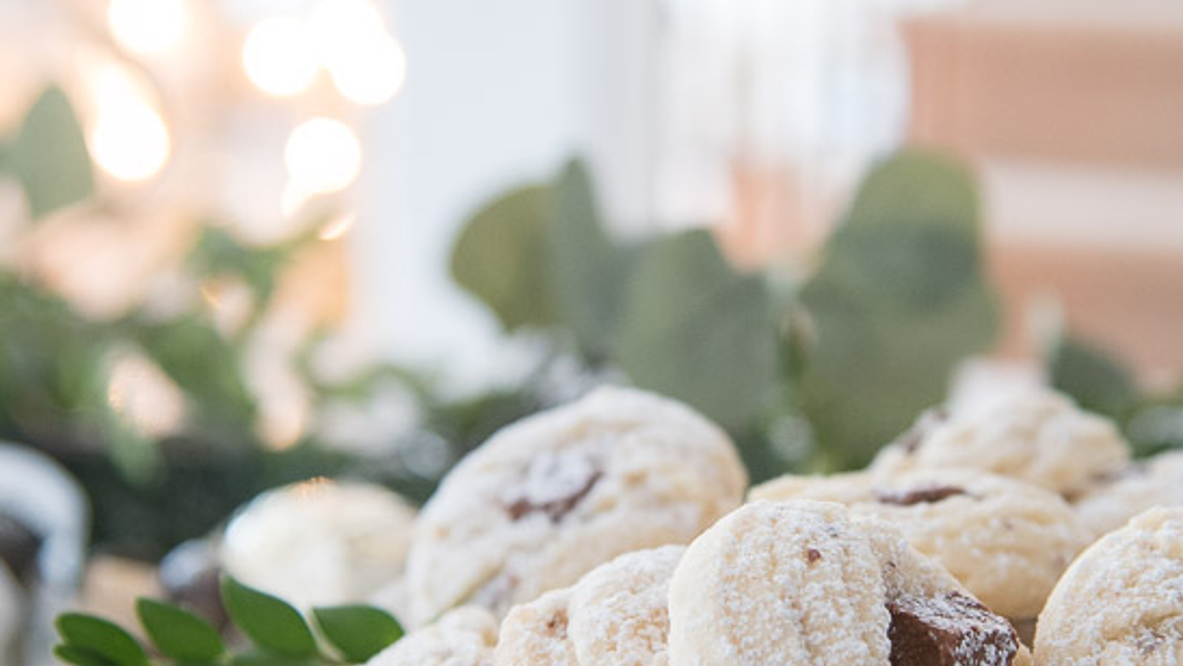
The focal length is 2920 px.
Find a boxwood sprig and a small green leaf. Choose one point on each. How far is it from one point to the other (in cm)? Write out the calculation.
Boxwood sprig: at (219, 654), depth ≈ 50.6 cm
Small green leaf: at (892, 305), depth ≈ 67.6 cm
Difference in the image plane ≈ 14.2 cm
Depth difference = 67.6 − 50.6 = 17.0 cm
Distance = √(difference in the image plane² + depth difference²) = √(14.2² + 17.0²) = 22.2 cm
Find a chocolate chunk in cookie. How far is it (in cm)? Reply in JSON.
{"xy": [948, 660], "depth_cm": 42.8}
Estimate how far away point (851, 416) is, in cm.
67.4
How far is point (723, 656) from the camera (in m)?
0.42
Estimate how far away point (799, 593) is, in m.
0.42
